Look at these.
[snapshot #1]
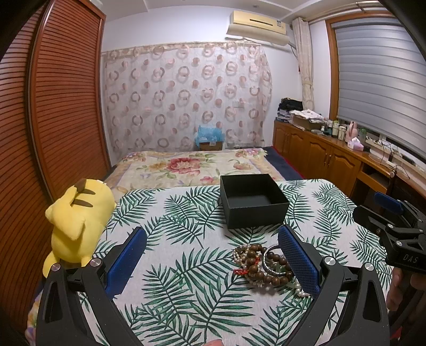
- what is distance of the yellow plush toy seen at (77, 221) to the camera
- 0.393 m.
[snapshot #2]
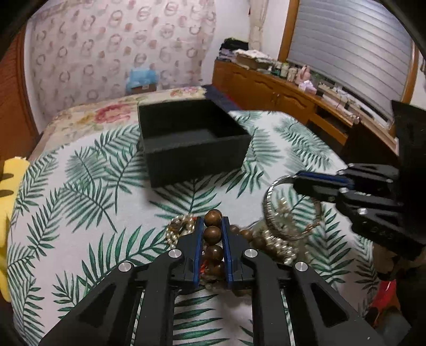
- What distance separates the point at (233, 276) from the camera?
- 0.065 m.
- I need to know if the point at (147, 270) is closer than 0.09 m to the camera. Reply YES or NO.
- YES.
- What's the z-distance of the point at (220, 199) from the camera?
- 0.192 m.
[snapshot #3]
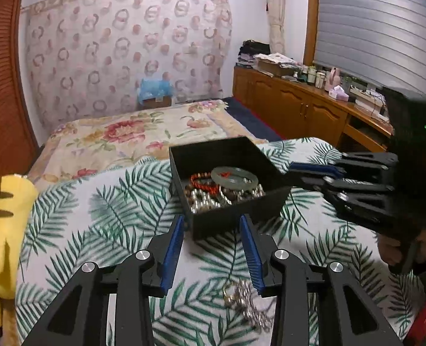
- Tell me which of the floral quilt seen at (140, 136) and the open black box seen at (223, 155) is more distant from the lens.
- The floral quilt.
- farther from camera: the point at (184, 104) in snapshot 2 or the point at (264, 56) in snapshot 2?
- The point at (264, 56) in snapshot 2.
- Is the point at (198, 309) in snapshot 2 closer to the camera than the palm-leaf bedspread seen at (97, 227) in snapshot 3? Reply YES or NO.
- YES.
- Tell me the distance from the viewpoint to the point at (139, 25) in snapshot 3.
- 1.331 m.
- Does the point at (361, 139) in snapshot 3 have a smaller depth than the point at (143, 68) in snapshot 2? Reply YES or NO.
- YES.
